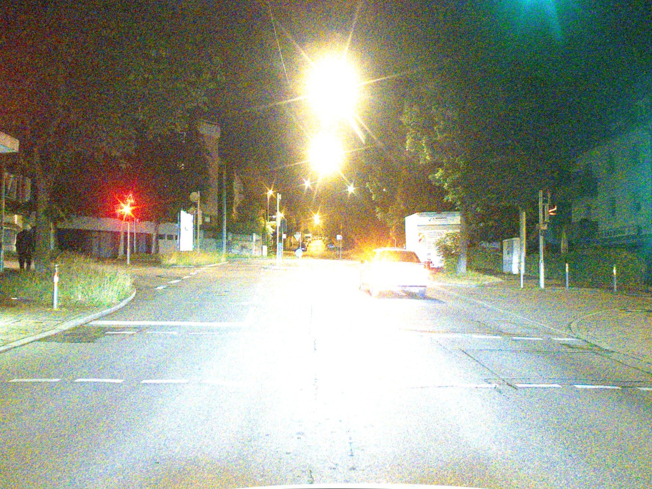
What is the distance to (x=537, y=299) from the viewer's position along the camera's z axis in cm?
1879

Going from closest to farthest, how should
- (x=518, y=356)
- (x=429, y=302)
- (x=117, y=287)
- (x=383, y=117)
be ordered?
(x=518, y=356) → (x=117, y=287) → (x=429, y=302) → (x=383, y=117)

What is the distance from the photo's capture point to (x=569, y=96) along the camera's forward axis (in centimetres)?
2655

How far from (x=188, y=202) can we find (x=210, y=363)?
41899mm

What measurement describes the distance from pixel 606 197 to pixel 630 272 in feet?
54.7

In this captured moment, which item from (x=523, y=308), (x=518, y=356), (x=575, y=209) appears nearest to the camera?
(x=518, y=356)

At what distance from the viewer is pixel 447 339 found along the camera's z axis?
10840 millimetres

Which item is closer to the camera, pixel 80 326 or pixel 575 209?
pixel 80 326

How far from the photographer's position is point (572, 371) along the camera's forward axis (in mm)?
8214

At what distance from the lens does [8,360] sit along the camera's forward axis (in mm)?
8529

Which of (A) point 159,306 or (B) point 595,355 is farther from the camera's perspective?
(A) point 159,306

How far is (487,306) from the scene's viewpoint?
56.7 feet

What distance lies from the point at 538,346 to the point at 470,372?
2913 mm

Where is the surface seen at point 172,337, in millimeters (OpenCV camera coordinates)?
(-2529, 1459, 10903)

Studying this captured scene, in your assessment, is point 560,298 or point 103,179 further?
point 103,179

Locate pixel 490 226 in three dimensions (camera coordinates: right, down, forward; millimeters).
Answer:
(13915, -1459, 55592)

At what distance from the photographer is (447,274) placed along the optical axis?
29727 mm

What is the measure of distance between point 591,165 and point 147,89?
114 feet

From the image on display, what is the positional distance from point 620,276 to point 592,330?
661 inches

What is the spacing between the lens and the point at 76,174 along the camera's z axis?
41.4 meters

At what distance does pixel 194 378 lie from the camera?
7.53 m

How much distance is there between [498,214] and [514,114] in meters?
30.2

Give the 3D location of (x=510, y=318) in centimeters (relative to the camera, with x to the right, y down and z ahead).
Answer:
(413, 156, 1466)
